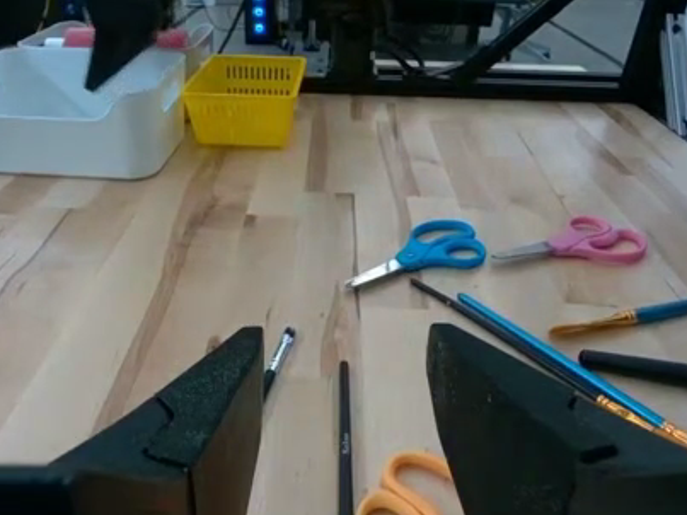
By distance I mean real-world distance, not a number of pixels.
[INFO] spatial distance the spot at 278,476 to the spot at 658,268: 31.7 cm
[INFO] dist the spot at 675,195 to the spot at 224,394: 54.6 cm
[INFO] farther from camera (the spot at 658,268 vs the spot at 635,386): the spot at 658,268
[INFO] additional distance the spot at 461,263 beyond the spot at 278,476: 14.8 cm
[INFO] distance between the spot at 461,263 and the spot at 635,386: 13.0 cm
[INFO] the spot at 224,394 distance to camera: 7.4 cm
